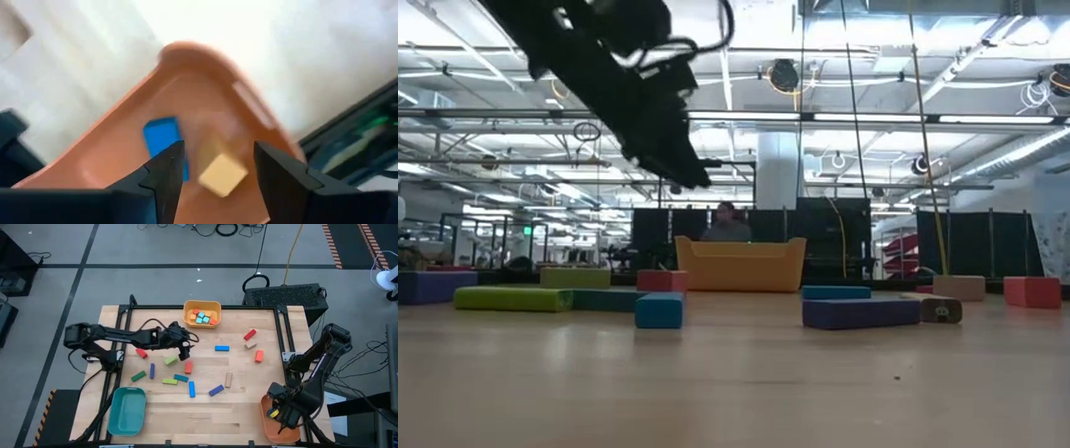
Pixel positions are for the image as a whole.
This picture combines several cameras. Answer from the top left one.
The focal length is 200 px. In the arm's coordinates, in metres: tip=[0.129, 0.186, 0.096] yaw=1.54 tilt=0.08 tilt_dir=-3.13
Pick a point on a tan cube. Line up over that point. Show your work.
Tan cube: pixel (222, 174)
Where the gripper would land: (210, 103)
Gap right in the picture ≈ 0.008 m
Gap up in the picture ≈ -0.047 m
Picture right, in the arm's axes = (cos(yaw), sin(yaw)) = (cos(1.54), sin(1.54)) = (0.031, 1.000)
Picture up, in the arm's axes = (-sin(yaw), cos(yaw)) = (-1.000, 0.031)
Move = gap right × picture right + gap up × picture up = 0.008 × (0.031, 1.000) + (-0.047) × (-1.000, 0.031) = (0.047, 0.007) m
Target = tip + move = (0.129, 0.186) + (0.047, 0.007) = (0.176, 0.193) m
Length of the move = √(0.047² + 0.007²) = 0.048 m
Lined up already (within 0.02 m)? 0.048 ≥ 0.02, so no
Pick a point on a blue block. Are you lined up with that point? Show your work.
Blue block: pixel (163, 138)
Where the gripper would land: (210, 103)
Gap right in the picture ≈ -0.045 m
Gap up in the picture ≈ -0.026 m
Picture right, in the arm's axes = (cos(yaw), sin(yaw)) = (cos(1.54), sin(1.54)) = (0.031, 1.000)
Picture up, in the arm's axes = (-sin(yaw), cos(yaw)) = (-1.000, 0.031)
Move = gap right × picture right + gap up × picture up = -0.045 × (0.031, 1.000) + (-0.026) × (-1.000, 0.031) = (0.025, -0.046) m
Target = tip + move = (0.129, 0.186) + (0.025, -0.046) = (0.154, 0.140) m
Length of the move = √(0.025² + (-0.046)²) = 0.052 m
Lined up (within 0.02 m)? 0.052 ≥ 0.02, so no
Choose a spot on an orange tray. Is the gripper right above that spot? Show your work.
Orange tray: pixel (112, 149)
Where the gripper would land: (210, 103)
Gap right in the picture ≈ -0.108 m
Gap up in the picture ≈ -0.050 m
Picture right, in the arm's axes = (cos(yaw), sin(yaw)) = (cos(1.54), sin(1.54)) = (0.031, 1.000)
Picture up, in the arm's axes = (-sin(yaw), cos(yaw)) = (-1.000, 0.031)
Move = gap right × picture right + gap up × picture up = -0.108 × (0.031, 1.000) + (-0.050) × (-1.000, 0.031) = (0.047, -0.110) m
Target = tip + move = (0.129, 0.186) + (0.047, -0.110) = (0.176, 0.076) m
Length of the move = √(0.047² + (-0.110)²) = 0.120 m
Lined up (within 0.02 m)? 0.120 ≥ 0.02, so no
